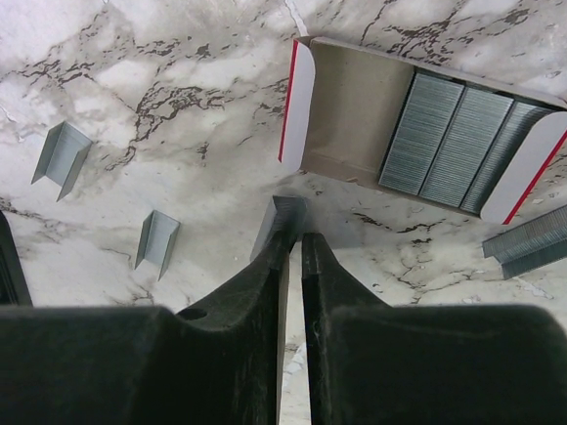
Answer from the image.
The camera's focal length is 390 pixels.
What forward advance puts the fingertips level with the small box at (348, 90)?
1.3 cm
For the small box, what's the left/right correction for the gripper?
1.7 cm to the right
